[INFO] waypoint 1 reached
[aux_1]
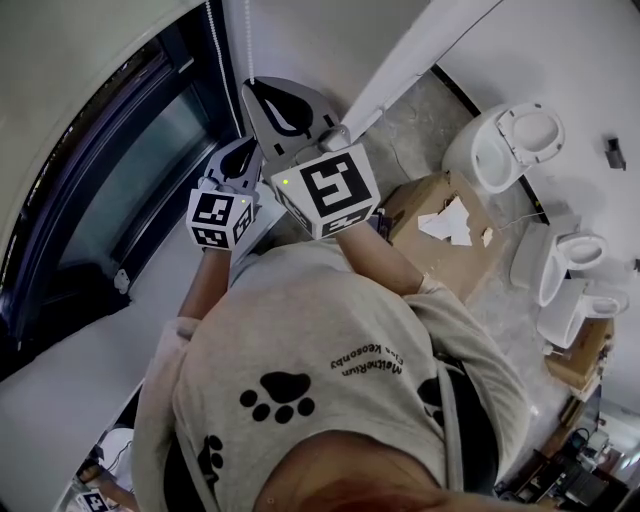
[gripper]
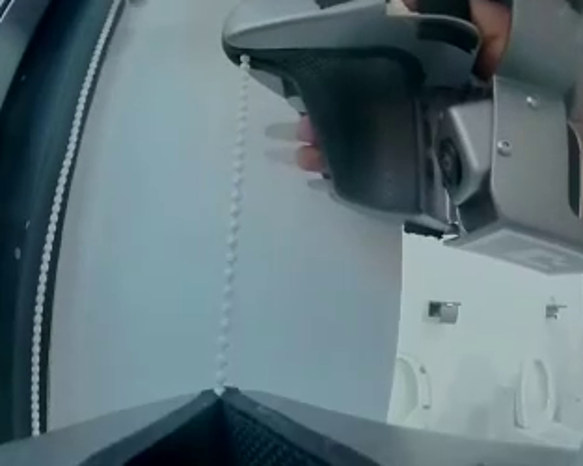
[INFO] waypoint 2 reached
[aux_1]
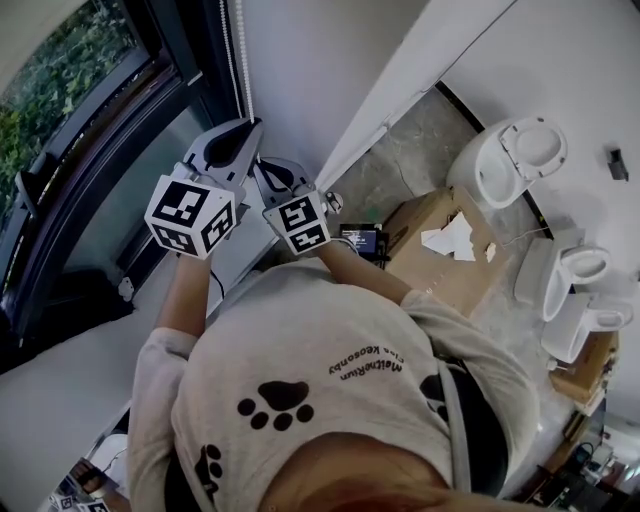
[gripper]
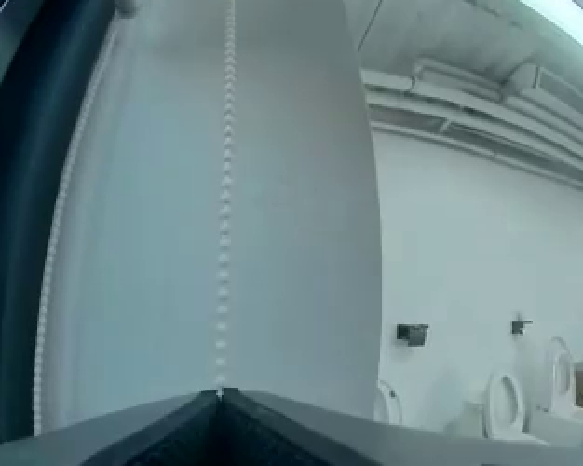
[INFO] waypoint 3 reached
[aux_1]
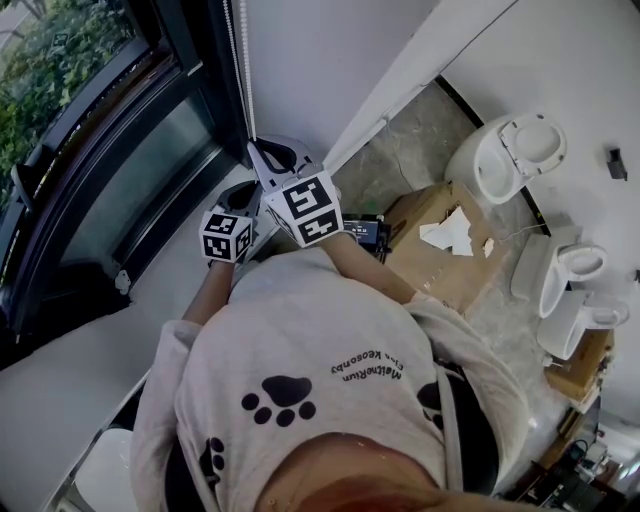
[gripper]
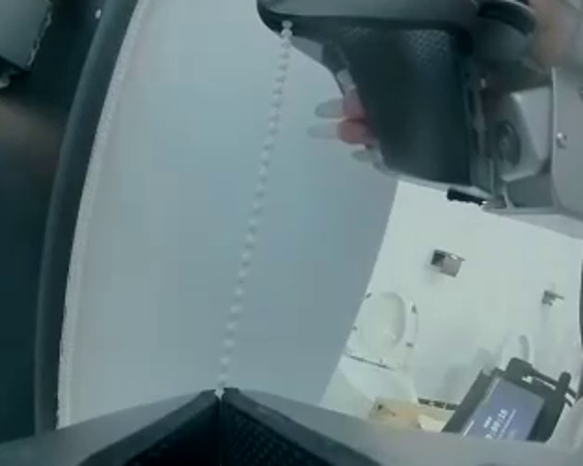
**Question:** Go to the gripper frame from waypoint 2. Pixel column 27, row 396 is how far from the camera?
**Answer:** 107 mm

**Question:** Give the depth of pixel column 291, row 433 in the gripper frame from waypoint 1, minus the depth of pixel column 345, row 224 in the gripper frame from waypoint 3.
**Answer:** -138 mm

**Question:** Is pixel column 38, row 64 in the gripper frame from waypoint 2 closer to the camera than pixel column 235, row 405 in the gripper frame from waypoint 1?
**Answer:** no

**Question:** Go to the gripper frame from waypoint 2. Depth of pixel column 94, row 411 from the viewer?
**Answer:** 127 mm

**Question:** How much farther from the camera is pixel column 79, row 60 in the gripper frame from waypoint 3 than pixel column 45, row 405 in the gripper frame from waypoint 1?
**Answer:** 21 mm

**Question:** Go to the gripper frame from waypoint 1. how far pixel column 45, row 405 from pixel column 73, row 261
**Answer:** 107 mm

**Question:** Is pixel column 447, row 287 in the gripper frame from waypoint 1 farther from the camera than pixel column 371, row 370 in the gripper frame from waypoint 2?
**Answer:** yes

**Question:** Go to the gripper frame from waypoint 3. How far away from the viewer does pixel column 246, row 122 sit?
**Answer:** 197 mm

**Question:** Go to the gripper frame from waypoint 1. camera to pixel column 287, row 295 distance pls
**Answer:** 168 mm

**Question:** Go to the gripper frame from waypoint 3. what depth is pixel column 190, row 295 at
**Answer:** 203 mm

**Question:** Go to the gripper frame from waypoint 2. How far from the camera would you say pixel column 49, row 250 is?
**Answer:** 141 mm

